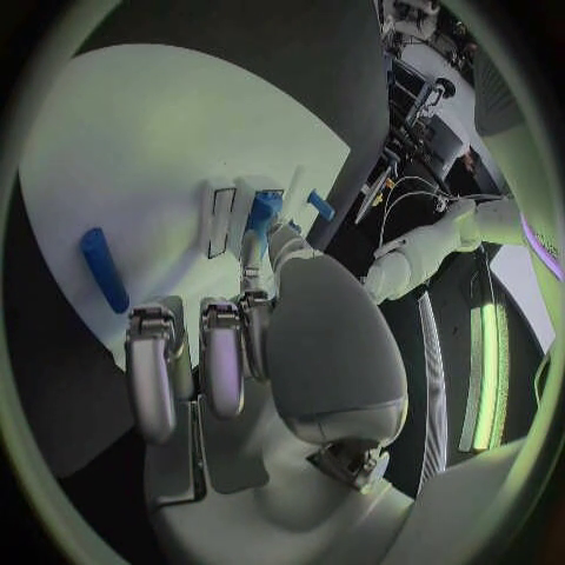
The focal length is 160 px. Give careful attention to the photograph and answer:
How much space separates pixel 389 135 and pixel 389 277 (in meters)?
0.488

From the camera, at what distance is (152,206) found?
76 millimetres

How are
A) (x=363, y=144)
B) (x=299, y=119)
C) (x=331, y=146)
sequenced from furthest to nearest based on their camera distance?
(x=363, y=144)
(x=331, y=146)
(x=299, y=119)

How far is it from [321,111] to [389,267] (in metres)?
0.283

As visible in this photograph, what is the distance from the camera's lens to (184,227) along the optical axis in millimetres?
107

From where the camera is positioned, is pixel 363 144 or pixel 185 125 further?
pixel 363 144

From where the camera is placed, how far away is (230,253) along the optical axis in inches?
6.94

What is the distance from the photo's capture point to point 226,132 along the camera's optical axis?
8.5 centimetres

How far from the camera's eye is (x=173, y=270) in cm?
12.0

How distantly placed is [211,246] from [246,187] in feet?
0.162

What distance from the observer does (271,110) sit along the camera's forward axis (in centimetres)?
9.6

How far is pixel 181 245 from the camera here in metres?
0.114

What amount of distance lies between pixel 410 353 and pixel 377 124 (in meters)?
2.106

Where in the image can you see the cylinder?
(104,268)

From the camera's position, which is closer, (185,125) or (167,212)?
(185,125)

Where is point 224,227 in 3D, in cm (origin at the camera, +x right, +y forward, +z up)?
(-4.6, 12.5, 3.6)

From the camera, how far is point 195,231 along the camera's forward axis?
0.118 meters

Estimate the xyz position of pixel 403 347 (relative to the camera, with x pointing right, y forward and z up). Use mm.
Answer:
(1471, 1477, -634)
